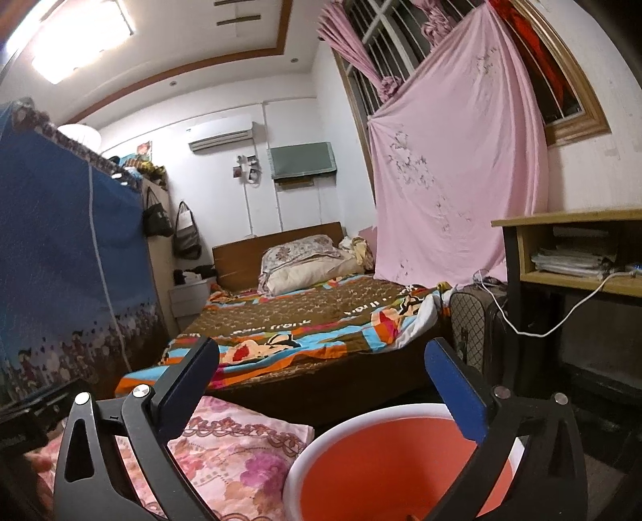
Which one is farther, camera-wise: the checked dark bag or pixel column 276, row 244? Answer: Pixel column 276, row 244.
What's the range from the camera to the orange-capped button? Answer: Not in view.
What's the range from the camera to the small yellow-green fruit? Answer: Not in this picture.
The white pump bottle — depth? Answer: White pump bottle not found.
